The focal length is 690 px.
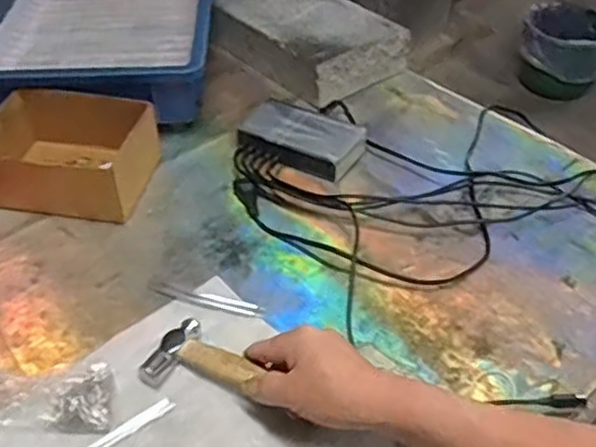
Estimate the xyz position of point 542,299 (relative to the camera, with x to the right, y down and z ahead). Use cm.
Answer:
(21.2, 6.5, 59.7)

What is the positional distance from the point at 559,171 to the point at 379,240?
0.233m

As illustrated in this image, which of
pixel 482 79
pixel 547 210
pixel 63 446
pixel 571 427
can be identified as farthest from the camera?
pixel 482 79

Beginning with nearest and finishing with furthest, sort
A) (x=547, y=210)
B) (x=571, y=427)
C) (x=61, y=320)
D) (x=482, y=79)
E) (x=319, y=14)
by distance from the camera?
(x=571, y=427) < (x=61, y=320) < (x=547, y=210) < (x=319, y=14) < (x=482, y=79)

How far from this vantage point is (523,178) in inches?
27.49

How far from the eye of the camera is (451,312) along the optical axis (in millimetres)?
592

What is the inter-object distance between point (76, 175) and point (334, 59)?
0.325 metres

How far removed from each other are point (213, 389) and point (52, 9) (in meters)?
0.658

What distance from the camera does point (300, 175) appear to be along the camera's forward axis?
0.712 meters

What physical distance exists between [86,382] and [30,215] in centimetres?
21.6

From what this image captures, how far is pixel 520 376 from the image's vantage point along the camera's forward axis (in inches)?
21.44

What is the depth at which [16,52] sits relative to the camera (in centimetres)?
86.4

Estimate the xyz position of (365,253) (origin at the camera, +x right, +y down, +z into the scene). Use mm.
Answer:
(64, 28, 649)

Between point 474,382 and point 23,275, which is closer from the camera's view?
point 474,382

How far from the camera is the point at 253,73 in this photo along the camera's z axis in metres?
0.882

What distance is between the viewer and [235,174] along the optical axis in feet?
2.359

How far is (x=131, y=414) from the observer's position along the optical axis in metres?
0.524

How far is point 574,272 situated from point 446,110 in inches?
10.76

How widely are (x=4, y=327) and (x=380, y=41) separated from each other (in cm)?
51.6

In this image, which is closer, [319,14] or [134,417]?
[134,417]

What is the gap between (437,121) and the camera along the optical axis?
0.804 meters

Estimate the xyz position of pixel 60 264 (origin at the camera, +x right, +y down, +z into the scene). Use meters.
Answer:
(-0.216, 0.037, 0.640)

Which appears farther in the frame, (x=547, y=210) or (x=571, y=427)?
(x=547, y=210)
